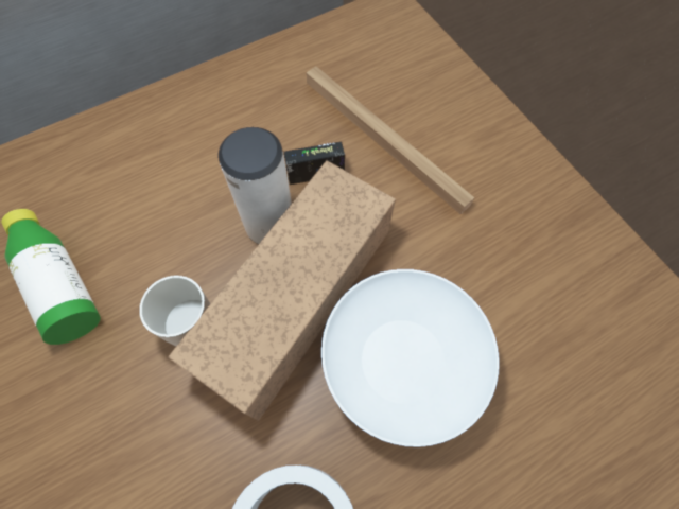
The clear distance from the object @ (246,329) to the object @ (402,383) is 0.7 centimetres.
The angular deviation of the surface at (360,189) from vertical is 90°.
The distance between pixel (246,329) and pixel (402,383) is 15.5 centimetres.
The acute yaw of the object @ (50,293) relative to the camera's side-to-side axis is 55°.
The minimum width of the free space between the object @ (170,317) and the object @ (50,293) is 5.5 centimetres.
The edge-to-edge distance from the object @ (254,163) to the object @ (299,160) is 2.7 centimetres.
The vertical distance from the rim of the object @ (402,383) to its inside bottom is 4.2 centimetres.
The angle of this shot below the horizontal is 66°.
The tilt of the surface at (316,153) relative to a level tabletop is 2°.
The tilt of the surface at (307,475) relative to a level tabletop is 0°.
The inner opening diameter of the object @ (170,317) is 5.2 centimetres.
